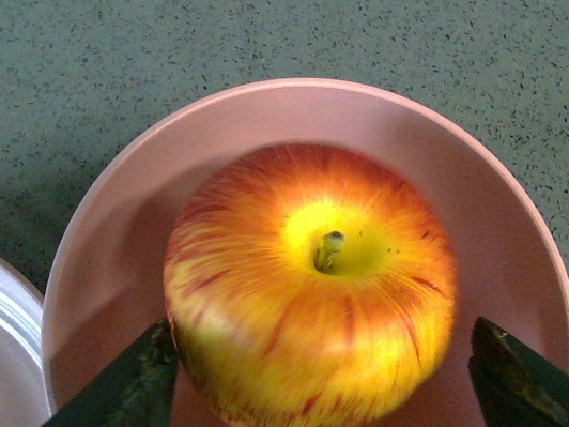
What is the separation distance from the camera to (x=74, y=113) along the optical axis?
19.1 cm

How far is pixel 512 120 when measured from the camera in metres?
0.199

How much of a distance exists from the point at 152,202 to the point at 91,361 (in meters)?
0.046

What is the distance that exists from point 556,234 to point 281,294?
0.488 feet

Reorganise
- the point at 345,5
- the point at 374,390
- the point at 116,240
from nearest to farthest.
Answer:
the point at 374,390
the point at 116,240
the point at 345,5

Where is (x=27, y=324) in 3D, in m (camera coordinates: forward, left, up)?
(0.138, 0.086, -0.037)

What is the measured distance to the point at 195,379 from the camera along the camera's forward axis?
0.297 feet

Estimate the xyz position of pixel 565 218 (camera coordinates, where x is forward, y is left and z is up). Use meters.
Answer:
(0.183, -0.119, -0.002)

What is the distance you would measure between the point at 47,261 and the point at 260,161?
0.112 meters

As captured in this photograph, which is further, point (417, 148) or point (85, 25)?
point (85, 25)

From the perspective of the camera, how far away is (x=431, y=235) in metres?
0.099

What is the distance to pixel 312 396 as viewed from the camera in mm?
80

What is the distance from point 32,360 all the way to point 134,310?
0.163 ft

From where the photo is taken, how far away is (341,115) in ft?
0.417

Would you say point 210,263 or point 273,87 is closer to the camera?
point 210,263

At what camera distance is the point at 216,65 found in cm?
20.3

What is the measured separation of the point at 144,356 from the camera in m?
0.078

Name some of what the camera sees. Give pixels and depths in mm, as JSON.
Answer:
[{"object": "apple", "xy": [311, 291], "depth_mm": 86}, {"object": "bowl", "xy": [104, 283], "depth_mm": 115}]
